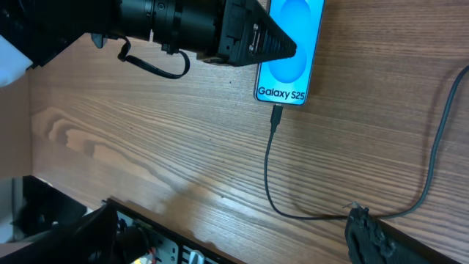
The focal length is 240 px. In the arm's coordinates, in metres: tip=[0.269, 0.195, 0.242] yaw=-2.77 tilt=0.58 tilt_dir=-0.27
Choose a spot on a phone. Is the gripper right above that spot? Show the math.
Phone: at (283, 74)
Where the gripper would land: (321, 142)
Error right in the picture: about -0.041 m
Error up in the picture: about 0.087 m
Picture right, in the arm's axes = (cos(yaw), sin(yaw)) = (cos(-2.77), sin(-2.77)) = (-0.932, -0.363)
Picture up, in the arm's axes = (-sin(yaw), cos(yaw)) = (0.363, -0.932)
Move = error right * picture right + error up * picture up = -0.041 * (-0.932, -0.363) + 0.087 * (0.363, -0.932) = (0.070, -0.066) m
Goal = tip + move = (0.269, 0.195) + (0.070, -0.066) = (0.339, 0.129) m
Distance to move = sqrt(0.070^2 + (-0.066)^2) = 0.096 m
Lined up (within 0.02 m)? 0.096 >= 0.02, so no
